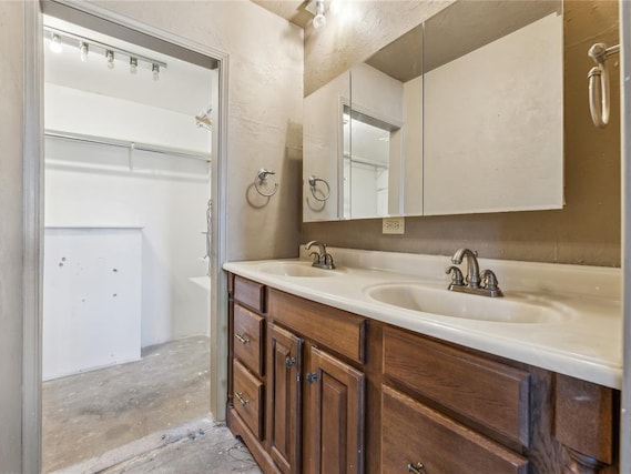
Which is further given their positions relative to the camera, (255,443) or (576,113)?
(255,443)

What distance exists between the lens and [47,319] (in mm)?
2014

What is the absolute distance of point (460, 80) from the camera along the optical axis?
107 cm

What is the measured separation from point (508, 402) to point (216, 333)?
142 cm

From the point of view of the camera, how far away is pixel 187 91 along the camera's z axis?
243 centimetres

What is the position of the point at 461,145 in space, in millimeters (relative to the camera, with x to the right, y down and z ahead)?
(548, -342, 1067)

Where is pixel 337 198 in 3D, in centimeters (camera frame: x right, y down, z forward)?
(12, -22, 160)

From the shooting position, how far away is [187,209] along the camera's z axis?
285 cm

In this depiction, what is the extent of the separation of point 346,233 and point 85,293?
2059 millimetres

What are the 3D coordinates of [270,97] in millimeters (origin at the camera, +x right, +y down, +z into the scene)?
(-288, -879, 1767)

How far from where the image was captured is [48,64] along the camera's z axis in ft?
6.54

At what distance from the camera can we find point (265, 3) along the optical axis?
1689 millimetres

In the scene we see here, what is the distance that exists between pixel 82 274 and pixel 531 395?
2711mm

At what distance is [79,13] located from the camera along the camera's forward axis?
1219 millimetres

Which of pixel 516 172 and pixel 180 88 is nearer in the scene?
pixel 516 172

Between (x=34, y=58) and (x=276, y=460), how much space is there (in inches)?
73.0

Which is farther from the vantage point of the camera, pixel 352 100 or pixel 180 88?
pixel 180 88

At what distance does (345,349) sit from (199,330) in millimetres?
2582

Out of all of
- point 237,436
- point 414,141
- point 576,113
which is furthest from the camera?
point 237,436

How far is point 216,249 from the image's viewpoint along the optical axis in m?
1.58

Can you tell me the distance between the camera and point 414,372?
0.62 metres

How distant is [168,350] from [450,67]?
113 inches

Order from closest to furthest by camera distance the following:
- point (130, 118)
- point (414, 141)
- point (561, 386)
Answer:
1. point (561, 386)
2. point (414, 141)
3. point (130, 118)
